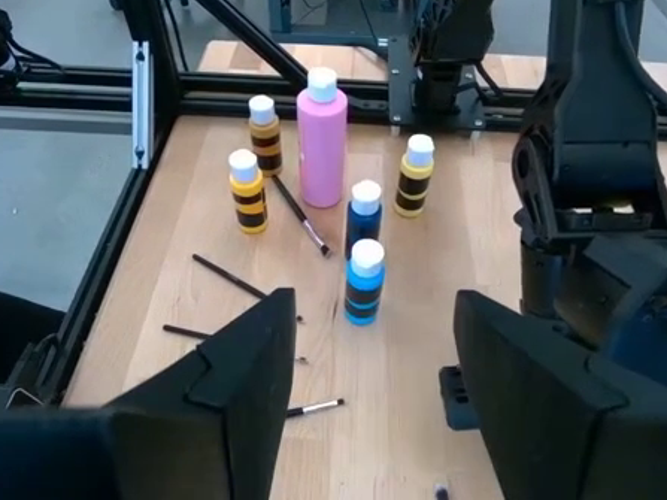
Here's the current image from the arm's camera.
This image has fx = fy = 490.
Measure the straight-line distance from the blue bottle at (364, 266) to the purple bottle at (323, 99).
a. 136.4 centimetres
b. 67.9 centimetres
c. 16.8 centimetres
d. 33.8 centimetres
c
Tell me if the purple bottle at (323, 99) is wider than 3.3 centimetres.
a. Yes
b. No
a
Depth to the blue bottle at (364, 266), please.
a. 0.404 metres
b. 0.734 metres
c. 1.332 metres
a
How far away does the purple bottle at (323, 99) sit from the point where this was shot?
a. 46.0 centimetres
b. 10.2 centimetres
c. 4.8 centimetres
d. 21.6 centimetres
a
